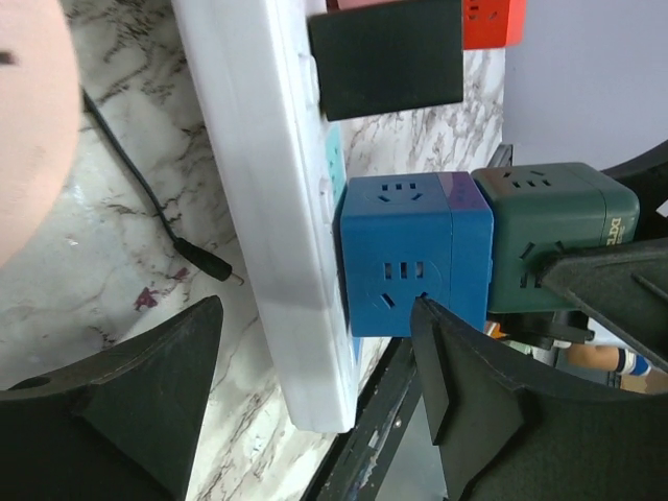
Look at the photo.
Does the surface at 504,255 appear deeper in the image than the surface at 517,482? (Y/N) Y
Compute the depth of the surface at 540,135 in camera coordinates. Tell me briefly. Looks like 64.4 cm.
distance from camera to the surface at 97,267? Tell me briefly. 13.4 cm.
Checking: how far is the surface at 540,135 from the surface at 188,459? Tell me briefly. Estimated: 68.9 cm.
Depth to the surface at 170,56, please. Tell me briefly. 14.2 cm, roughly.
